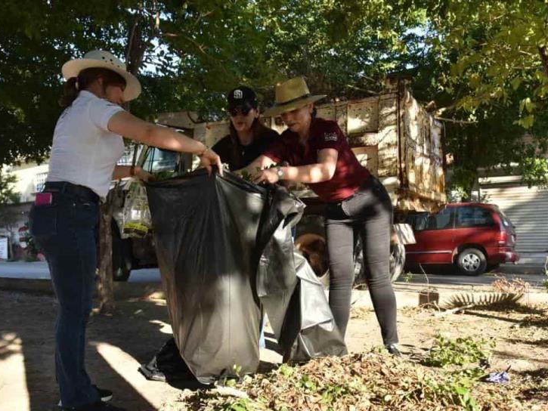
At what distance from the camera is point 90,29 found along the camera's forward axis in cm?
772

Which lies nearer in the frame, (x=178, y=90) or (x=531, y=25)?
(x=531, y=25)

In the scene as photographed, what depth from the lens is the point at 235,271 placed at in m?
2.86

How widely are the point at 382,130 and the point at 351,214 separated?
3.60 metres

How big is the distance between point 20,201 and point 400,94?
115 ft

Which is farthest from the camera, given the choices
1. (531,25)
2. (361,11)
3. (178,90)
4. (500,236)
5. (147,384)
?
(500,236)

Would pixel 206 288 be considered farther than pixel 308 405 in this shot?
Yes

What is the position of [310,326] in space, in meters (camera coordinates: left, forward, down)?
(-0.19, 2.98, 0.64)

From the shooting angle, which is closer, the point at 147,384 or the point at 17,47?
the point at 147,384

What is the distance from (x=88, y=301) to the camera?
2.75 metres

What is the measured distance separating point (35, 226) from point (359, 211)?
1885mm

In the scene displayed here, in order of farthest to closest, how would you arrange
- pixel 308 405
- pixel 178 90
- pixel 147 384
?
pixel 178 90, pixel 147 384, pixel 308 405

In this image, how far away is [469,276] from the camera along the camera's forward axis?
39.4 ft

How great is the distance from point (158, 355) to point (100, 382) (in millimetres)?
363

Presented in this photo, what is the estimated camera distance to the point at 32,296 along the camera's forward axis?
27.4 feet

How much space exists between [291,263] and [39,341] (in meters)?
2.71

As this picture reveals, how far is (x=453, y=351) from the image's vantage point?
11.5 feet

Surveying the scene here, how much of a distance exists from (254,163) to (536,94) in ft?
10.7

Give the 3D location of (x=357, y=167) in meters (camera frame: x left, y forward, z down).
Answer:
(-0.54, 3.60, -0.25)

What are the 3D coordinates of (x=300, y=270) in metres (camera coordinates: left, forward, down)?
(-0.14, 3.04, 0.36)

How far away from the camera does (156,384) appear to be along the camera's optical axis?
11.0ft

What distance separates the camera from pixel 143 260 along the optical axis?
29.4 feet

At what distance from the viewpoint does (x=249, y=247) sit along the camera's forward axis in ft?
9.67
